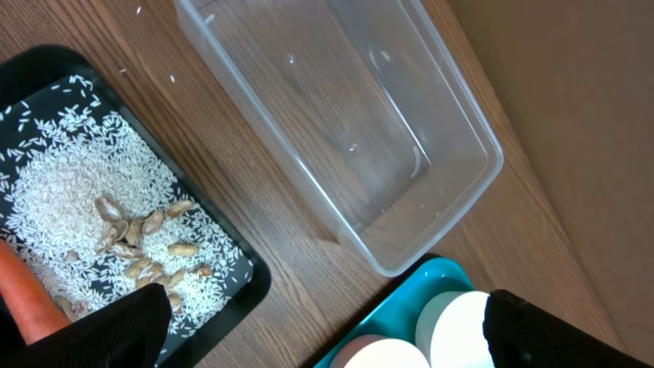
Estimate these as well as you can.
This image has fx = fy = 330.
Is the gap between the fingertips and the teal tray at pixel <439, 276> smaller than 70 cm?
1) Yes 2) No
1)

Robot, how far forward along the tool axis is the black tray at pixel <46, 62> from your fingertips?
1) 20.3 cm 2) 33.9 cm
1)

To have my jaws aim straight at the carrot, which way in my camera view: up or down?
1) down 2) up
1)

Give the along-axis distance from the fingertip plane to the carrot.
1) 10.9 cm 2) 23.7 cm
1)

does the gripper need to shift left to line up with the black tray at pixel <46, 62>
1) No 2) Yes
2)

